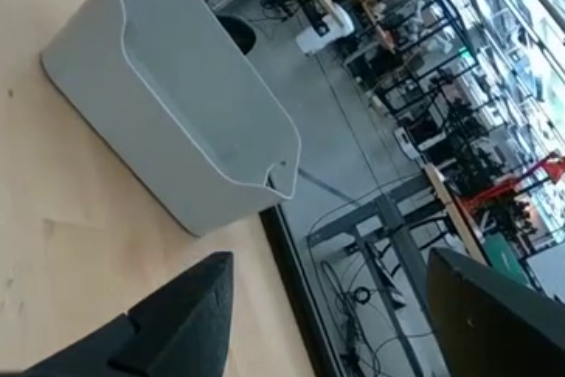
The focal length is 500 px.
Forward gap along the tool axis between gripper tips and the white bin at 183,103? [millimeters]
Looks like 365 mm.
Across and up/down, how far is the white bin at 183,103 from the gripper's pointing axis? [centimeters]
You'd move 10.1 cm to the left and 3.8 cm down.
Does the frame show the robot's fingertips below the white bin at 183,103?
Yes.
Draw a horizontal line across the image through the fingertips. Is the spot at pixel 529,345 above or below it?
The spot at pixel 529,345 appears below the fingertips in the image.
